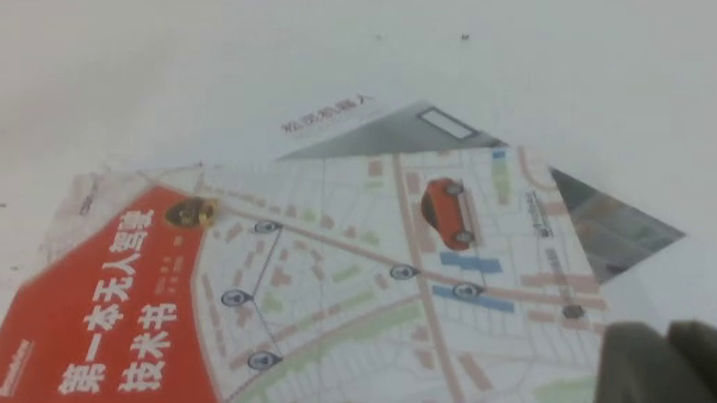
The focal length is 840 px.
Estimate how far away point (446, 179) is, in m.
0.423
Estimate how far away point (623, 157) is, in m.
0.467
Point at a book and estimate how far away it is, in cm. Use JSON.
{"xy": [413, 291], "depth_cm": 35.2}
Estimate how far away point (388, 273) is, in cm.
36.3
